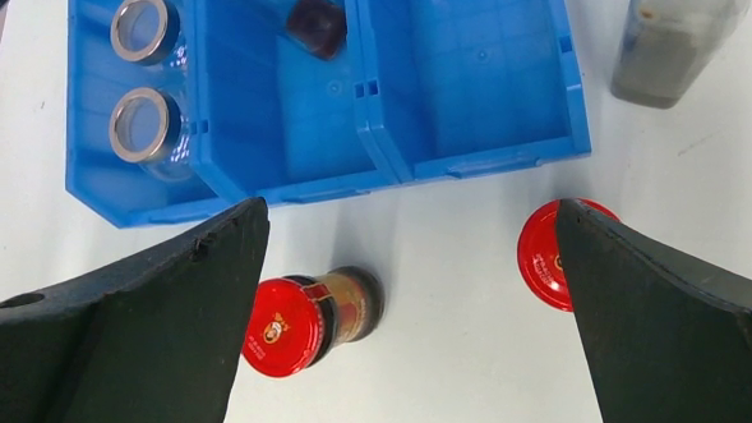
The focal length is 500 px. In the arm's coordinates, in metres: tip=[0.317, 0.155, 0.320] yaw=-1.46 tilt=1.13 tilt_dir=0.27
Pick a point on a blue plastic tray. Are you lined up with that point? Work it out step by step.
Blue plastic tray: pixel (455, 83)
Where the gripper would land if lowered vertically: (528, 241)
Error right in the image ≈ -0.058 m
Error up in the image ≈ 0.144 m
Image right, in the arm's axes = (cos(yaw), sin(yaw)) = (cos(-1.46), sin(-1.46)) = (0.111, -0.994)
Image up, in the arm's axes = (-sin(yaw), cos(yaw)) = (0.994, 0.111)
Move = error right × image right + error up × image up = -0.058 × (0.111, -0.994) + 0.144 × (0.994, 0.111) = (0.137, 0.074) m
Goal = tip + move = (0.317, 0.155) + (0.137, 0.074) = (0.454, 0.229) m
Distance to move = √(0.137² + 0.074²) = 0.156 m
Lined up (within 0.02 m)? 0.156 ≥ 0.02, so no
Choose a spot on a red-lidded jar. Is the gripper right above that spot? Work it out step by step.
Red-lidded jar: pixel (304, 315)
Where the gripper would land if lowered vertically: (528, 241)
Error right in the image ≈ -0.136 m
Error up in the image ≈ -0.051 m
Image right, in the arm's axes = (cos(yaw), sin(yaw)) = (cos(-1.46), sin(-1.46)) = (0.111, -0.994)
Image up, in the arm's axes = (-sin(yaw), cos(yaw)) = (0.994, 0.111)
Move = error right × image right + error up × image up = -0.136 × (0.111, -0.994) + (-0.051) × (0.994, 0.111) = (-0.066, 0.130) m
Goal = tip + move = (0.317, 0.155) + (-0.066, 0.130) = (0.251, 0.285) m
Distance to move = √((-0.066)² + 0.130²) = 0.146 m
Lined up (within 0.02 m)? 0.146 ≥ 0.02, so no
